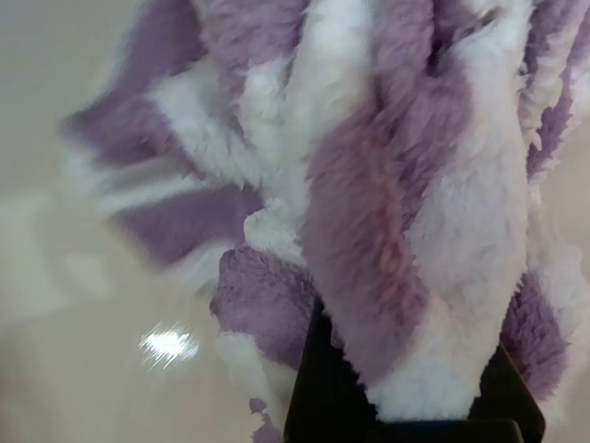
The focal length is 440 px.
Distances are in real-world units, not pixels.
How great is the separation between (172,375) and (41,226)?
7.1 cm

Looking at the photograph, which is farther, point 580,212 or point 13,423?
point 13,423

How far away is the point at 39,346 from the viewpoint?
6.87 inches

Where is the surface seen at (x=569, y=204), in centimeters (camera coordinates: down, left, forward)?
(-0.5, -8.9, 13.2)

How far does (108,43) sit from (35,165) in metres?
0.050

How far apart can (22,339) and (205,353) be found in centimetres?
7.1

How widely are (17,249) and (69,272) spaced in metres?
0.021

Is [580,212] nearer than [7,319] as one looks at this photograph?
Yes

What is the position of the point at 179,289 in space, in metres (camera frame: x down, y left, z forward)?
(0.024, 0.040, 0.161)

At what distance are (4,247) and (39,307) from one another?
0.082 ft

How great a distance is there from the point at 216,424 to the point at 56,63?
5.44 inches

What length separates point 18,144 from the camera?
0.166m

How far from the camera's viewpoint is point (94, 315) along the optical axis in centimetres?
16.9

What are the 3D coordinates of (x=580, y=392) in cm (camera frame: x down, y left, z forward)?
(5.8, -9.7, 13.6)

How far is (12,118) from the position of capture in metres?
0.165

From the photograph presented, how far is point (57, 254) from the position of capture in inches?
6.63

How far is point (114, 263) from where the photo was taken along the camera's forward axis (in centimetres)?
16.4

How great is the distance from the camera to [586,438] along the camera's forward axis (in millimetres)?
137

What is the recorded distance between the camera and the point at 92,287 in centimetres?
16.7

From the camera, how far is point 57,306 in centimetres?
17.1
